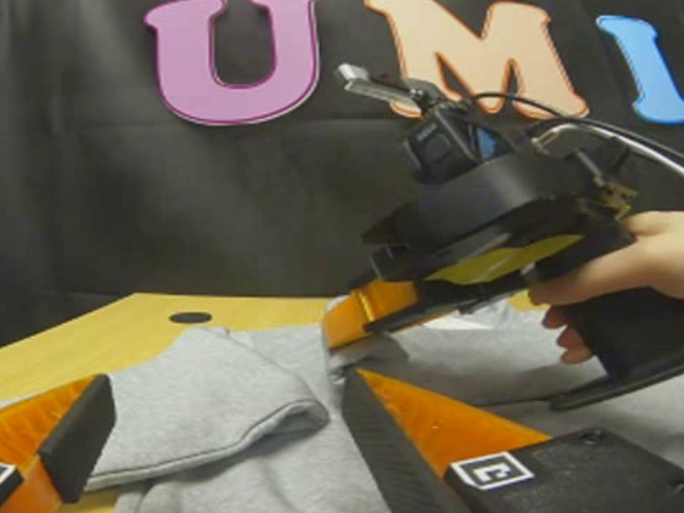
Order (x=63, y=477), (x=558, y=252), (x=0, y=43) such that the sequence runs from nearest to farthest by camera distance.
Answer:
(x=63, y=477) → (x=558, y=252) → (x=0, y=43)

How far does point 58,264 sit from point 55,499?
0.706m

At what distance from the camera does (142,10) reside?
60.2 cm

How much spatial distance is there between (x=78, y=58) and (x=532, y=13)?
2.637 feet

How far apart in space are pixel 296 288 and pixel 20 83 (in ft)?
2.018

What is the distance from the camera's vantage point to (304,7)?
2.081 ft

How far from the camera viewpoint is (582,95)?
0.673m

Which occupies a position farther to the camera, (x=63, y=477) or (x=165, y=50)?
(x=165, y=50)

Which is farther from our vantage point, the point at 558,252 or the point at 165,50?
the point at 165,50

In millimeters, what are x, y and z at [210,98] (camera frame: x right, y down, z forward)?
(-194, -274, 637)

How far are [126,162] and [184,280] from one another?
232mm

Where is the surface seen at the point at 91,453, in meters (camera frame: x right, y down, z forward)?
(-0.063, 0.063, 0.099)

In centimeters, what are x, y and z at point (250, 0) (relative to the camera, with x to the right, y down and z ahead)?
(-12.9, -47.2, 62.7)

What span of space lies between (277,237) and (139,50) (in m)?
0.414

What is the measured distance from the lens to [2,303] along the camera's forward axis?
2.045ft

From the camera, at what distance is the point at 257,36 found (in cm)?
63.8

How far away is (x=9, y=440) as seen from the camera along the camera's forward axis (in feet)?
0.243

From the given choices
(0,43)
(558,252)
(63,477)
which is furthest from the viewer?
(0,43)

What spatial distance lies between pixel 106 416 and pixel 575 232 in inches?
6.94

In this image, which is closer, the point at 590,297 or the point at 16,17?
the point at 590,297

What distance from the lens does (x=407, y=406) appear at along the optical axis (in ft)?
0.371

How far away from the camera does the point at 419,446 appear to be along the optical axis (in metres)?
0.094

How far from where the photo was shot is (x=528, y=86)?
66.8 centimetres
